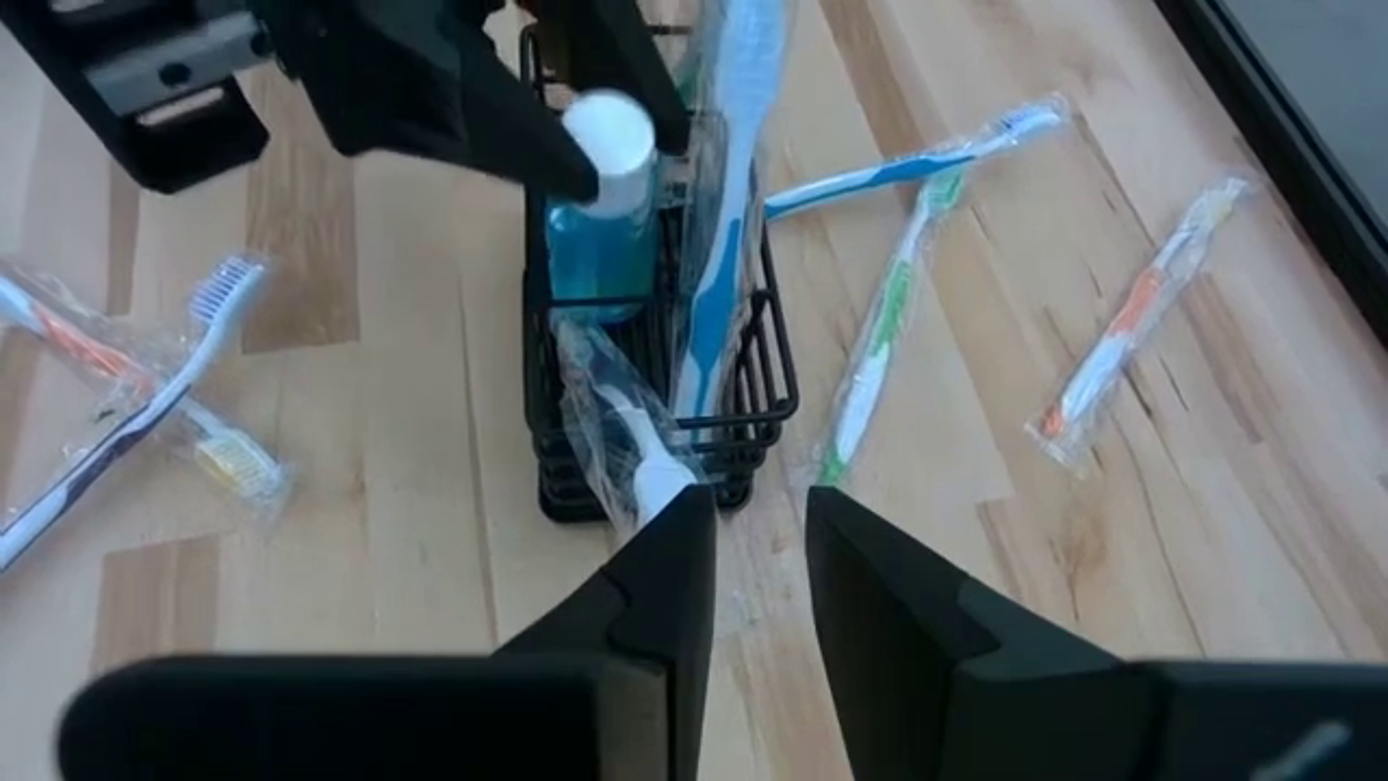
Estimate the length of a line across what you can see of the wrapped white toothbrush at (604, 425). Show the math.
Real size ~ 3.0 cm
Edge pixels: (570, 440), (660, 402)
Size in the image = sqrt((660 - 570)**2 + (440 - 402)**2) = 98 px
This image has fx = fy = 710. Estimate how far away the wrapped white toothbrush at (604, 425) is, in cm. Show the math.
Depth = focal length * real size / size in the image = 710 * 3.0 / 98 = 21.7 cm
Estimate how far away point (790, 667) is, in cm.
26.2
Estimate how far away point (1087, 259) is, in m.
0.358
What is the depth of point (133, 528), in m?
0.255
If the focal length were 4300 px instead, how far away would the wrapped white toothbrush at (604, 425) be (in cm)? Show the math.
Depth = focal length * real size / size in the image = 4300 * 3.0 / 98 = 131.6 cm
